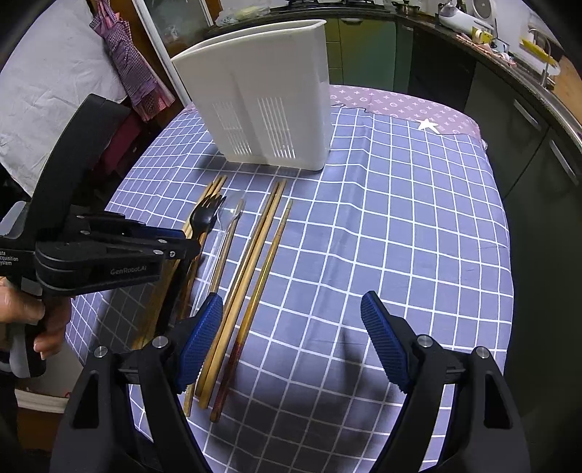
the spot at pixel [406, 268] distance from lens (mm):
176
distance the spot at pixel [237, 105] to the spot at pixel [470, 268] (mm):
273
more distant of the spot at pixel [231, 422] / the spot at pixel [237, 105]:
spot at pixel [237, 105]
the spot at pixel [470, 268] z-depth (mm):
160
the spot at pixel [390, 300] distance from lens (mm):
167
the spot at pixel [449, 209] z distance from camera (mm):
192
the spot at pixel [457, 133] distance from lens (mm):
241
